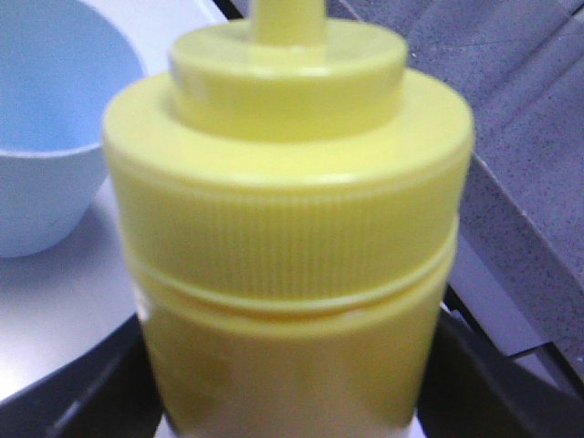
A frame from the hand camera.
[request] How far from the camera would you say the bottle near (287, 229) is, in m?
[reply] The bottle near (287, 229) lies at roughly 0.057 m from the camera.
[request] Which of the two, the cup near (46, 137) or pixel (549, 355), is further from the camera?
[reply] Between the cup near (46, 137) and pixel (549, 355), the more distant from the lens is pixel (549, 355).
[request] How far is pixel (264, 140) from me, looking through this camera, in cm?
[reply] In this image, the depth of pixel (264, 140) is roughly 6.2 cm.
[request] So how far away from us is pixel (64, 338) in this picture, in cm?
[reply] In this image, the depth of pixel (64, 338) is roughly 17.3 cm.
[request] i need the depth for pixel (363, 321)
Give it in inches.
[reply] Relative to the camera, pixel (363, 321) sits at a depth of 2.6 in.
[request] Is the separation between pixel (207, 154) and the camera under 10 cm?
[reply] yes
